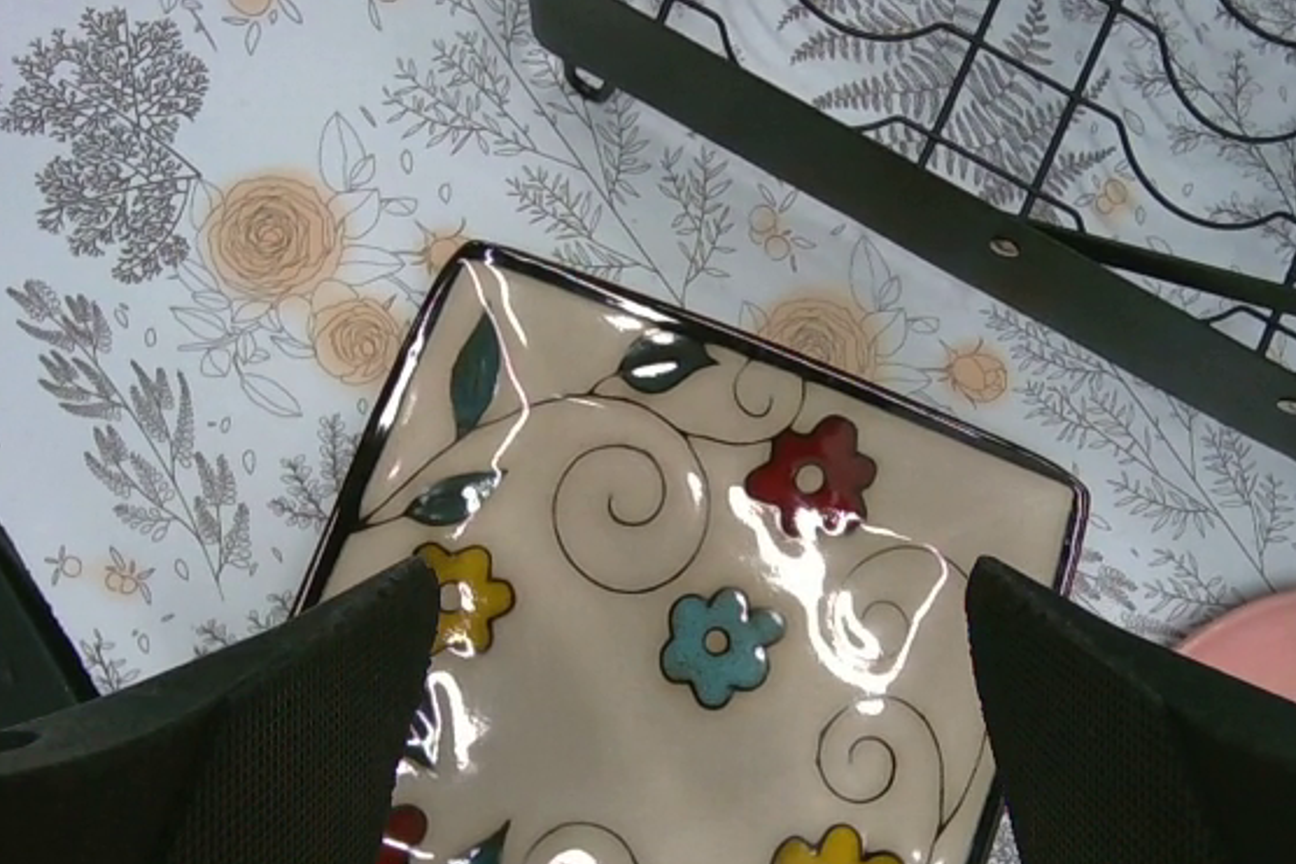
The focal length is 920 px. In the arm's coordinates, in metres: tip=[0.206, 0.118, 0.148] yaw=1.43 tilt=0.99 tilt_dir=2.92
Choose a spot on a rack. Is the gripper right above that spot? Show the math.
Rack: at (637, 26)
Going straight down, the gripper lands at: (649, 575)
Error right in the image: about -0.009 m
Error up in the image: about 0.139 m
Image right, in the arm's axes = (cos(yaw), sin(yaw)) = (cos(1.43), sin(1.43)) = (0.140, 0.990)
Image up, in the arm's axes = (-sin(yaw), cos(yaw)) = (-0.990, 0.140)
Move = error right * image right + error up * image up = -0.009 * (0.140, 0.990) + 0.139 * (-0.990, 0.140) = (-0.139, 0.011) m
New position = tip + move = (0.206, 0.118) + (-0.139, 0.011) = (0.067, 0.129) m
Length of the move = sqrt((-0.139)^2 + 0.011^2) = 0.139 m
Lined up (within 0.02 m)? 0.139 >= 0.02, so no
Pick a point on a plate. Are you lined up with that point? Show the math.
Plate: at (693, 783)
Going straight down, the gripper lands at: (649, 575)
Error right in the image: about 0.014 m
Error up in the image: about -0.062 m
Image right, in the arm's axes = (cos(yaw), sin(yaw)) = (cos(1.43), sin(1.43)) = (0.140, 0.990)
Image up, in the arm's axes = (-sin(yaw), cos(yaw)) = (-0.990, 0.140)
Move = error right * image right + error up * image up = 0.014 * (0.140, 0.990) + (-0.062) * (-0.990, 0.140) = (0.063, 0.005) m
New position = tip + move = (0.206, 0.118) + (0.063, 0.005) = (0.269, 0.123) m
Length of the move = sqrt(0.063^2 + 0.005^2) = 0.063 m
Lined up (within 0.02 m)? 0.063 >= 0.02, so no
